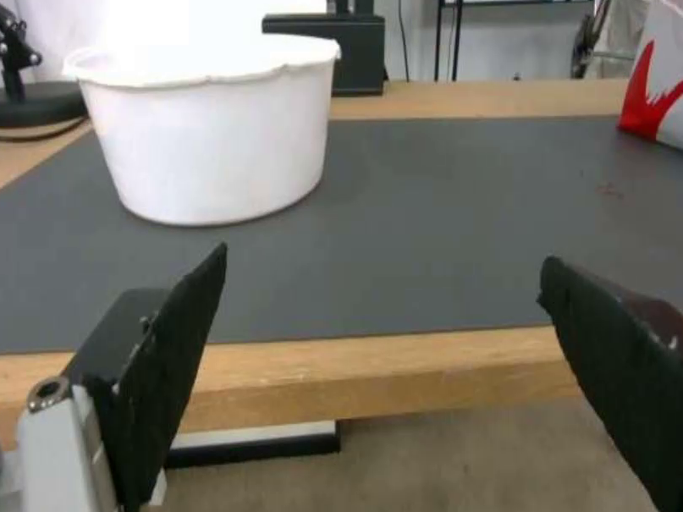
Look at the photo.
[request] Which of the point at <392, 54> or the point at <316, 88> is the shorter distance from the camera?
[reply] the point at <316, 88>
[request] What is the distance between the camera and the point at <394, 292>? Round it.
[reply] roughly 26 centimeters
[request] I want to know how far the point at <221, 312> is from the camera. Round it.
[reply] roughly 25 centimeters
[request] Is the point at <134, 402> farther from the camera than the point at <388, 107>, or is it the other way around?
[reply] the point at <388, 107>
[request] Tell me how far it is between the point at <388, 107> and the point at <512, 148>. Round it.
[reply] roughly 22 centimeters
